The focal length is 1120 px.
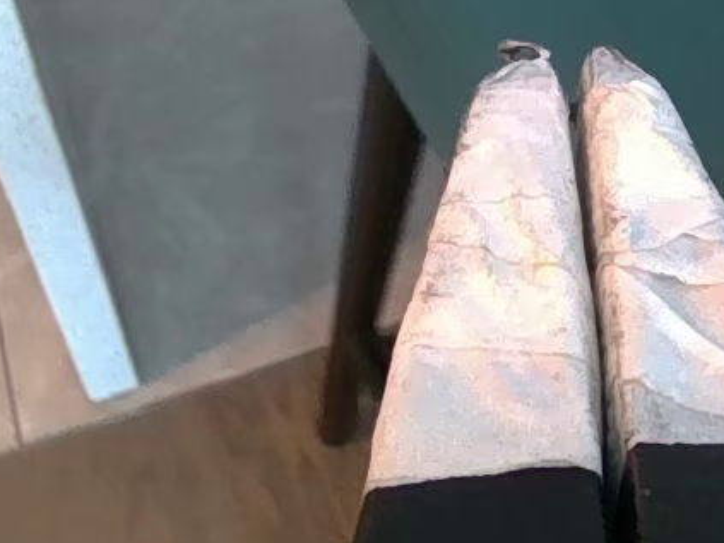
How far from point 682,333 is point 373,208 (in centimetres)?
56.4

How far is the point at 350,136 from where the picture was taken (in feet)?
3.65

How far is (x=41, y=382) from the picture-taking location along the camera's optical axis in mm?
969

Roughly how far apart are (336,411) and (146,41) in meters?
0.53

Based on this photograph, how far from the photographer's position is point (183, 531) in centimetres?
88.8

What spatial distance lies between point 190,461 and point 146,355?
11.0 centimetres

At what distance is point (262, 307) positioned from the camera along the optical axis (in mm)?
1005

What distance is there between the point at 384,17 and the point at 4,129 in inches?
15.70

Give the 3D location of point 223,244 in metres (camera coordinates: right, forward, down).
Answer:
(-0.123, 1.046, -0.028)

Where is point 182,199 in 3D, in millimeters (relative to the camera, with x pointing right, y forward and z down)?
(-167, 1080, -71)

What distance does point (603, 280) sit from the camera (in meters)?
0.10

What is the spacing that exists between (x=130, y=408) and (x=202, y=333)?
3.52 inches

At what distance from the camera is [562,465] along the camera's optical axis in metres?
0.08

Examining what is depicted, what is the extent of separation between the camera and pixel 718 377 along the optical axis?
85mm

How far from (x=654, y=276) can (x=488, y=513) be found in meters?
0.03

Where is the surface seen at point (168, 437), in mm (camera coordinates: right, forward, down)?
(-151, 933, 131)

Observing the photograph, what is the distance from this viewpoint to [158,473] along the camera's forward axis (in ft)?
3.00

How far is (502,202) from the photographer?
10.5 centimetres
